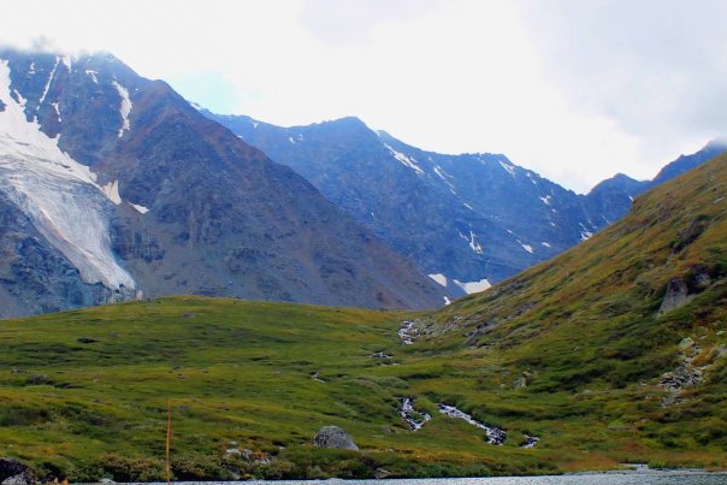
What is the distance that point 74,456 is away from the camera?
74686mm

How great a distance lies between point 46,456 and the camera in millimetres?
71667

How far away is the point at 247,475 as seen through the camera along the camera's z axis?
78.7 metres

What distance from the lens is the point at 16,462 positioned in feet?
217

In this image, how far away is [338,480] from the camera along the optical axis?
79.6m
